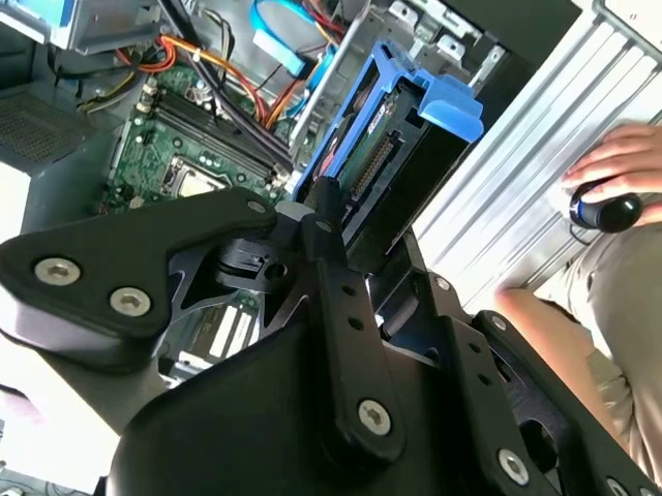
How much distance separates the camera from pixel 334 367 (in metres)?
0.07

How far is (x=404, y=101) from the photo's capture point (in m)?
0.13

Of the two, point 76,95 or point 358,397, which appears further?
point 76,95

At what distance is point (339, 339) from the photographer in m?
0.08

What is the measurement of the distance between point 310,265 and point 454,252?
43.7cm

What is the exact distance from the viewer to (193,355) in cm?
44.0

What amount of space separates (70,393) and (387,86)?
0.392 ft

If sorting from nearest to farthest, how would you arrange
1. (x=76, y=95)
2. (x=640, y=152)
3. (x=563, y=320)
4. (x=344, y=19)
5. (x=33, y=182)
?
(x=33, y=182), (x=344, y=19), (x=640, y=152), (x=76, y=95), (x=563, y=320)

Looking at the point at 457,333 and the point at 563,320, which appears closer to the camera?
the point at 457,333

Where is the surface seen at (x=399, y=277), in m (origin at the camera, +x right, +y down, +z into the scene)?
(0.023, 0.010, 0.135)

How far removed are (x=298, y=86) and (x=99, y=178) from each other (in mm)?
255

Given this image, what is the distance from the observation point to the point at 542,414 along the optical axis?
96 millimetres

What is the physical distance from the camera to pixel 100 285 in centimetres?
6.8

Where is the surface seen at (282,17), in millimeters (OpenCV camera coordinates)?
(-44, -213, 377)

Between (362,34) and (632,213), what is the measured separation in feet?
1.10

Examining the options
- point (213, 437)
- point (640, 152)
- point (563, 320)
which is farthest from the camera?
point (563, 320)

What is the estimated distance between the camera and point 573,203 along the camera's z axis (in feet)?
1.45

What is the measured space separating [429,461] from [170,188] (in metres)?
0.45

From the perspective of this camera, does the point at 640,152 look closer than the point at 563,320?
Yes

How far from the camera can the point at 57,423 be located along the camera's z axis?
0.216ft

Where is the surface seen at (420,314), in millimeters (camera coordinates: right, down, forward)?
(26, 20, 116)

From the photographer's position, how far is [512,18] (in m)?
0.22

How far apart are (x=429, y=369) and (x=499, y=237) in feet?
1.44
